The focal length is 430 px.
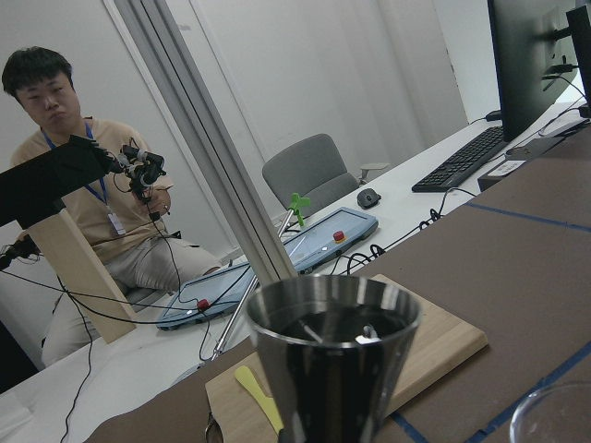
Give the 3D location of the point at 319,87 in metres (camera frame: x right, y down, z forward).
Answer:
(0.153, -0.877, 2.752)

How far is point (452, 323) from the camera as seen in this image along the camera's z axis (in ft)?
1.752

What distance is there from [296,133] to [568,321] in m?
2.392

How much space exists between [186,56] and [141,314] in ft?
3.154

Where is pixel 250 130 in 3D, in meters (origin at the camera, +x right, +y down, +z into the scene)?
(-0.277, -0.572, 2.628)

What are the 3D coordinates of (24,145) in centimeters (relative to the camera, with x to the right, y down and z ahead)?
(-103.1, -29.9, 162.5)

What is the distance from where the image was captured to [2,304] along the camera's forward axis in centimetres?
228.6

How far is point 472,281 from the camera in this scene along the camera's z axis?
0.621m

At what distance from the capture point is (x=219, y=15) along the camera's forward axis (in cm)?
245.3

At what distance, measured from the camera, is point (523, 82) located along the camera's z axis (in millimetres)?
945

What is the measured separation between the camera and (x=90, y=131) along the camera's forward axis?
1661mm

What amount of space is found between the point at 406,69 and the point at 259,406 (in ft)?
7.810

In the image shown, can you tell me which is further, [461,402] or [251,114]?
[251,114]

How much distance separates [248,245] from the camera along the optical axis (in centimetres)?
68.8

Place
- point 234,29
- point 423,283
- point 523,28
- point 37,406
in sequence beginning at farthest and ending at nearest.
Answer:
point 234,29 → point 37,406 → point 523,28 → point 423,283

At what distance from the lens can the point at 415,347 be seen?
0.525 meters

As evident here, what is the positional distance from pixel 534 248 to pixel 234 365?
18.82 inches

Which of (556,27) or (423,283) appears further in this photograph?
(556,27)

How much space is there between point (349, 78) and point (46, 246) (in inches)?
86.32

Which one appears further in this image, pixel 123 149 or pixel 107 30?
pixel 107 30

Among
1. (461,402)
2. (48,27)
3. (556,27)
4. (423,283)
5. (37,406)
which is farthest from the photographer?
(48,27)

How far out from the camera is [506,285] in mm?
582

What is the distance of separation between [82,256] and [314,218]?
0.695 meters
